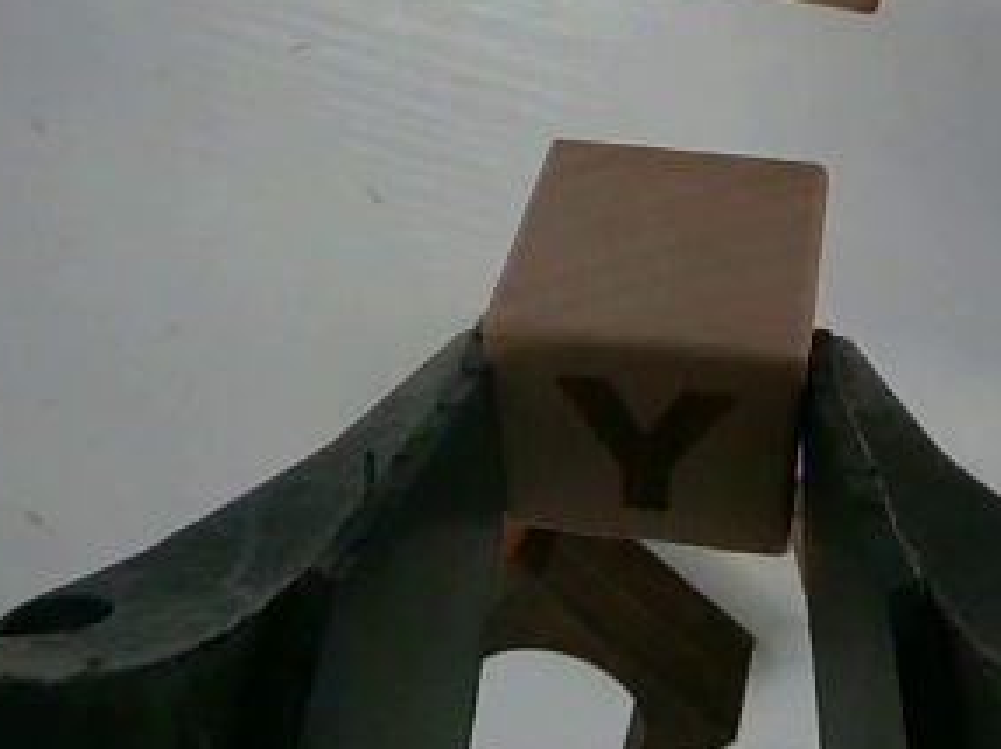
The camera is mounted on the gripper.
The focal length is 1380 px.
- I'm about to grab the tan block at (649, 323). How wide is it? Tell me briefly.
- About 3.1 centimetres, judging by the image.
